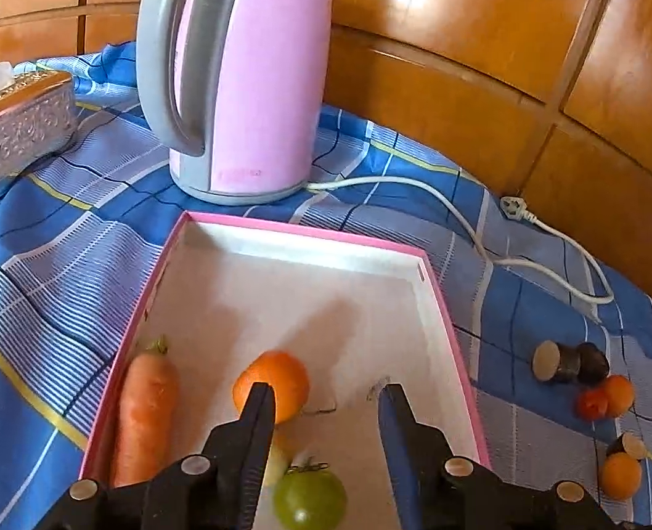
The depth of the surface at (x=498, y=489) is 64 mm.
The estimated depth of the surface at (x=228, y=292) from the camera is 244 mm.
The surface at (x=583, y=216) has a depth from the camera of 438 mm.
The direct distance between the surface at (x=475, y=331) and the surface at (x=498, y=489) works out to 231 mm.
